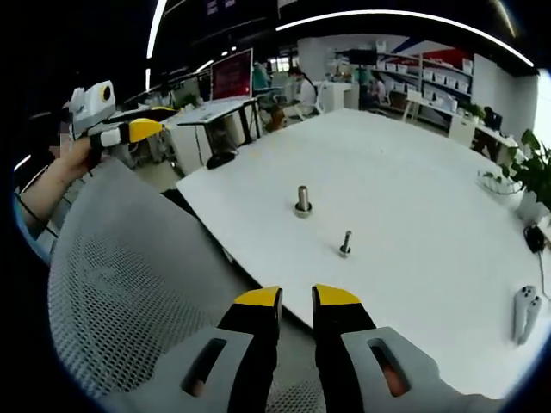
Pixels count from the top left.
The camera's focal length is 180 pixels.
Camera distance of the spot at pixel (324, 64)? 350.2 centimeters
Camera distance of the spot at pixel (349, 77)? 353.6 centimeters
Camera distance of the spot at pixel (212, 141)? 233.4 centimeters
Camera distance of the spot at pixel (427, 205)? 36.8 centimeters
Camera distance of the spot at pixel (306, 226)? 36.7 centimeters
Camera distance of the spot at pixel (139, 136)? 17.3 centimeters
How far is the spot at pixel (212, 141) located from the spot at pixel (349, 77)? 370.8 centimeters
How far would I have to move to get from the spot at pixel (306, 226) to the spot at pixel (285, 250) in a straight line? 7.0 centimeters
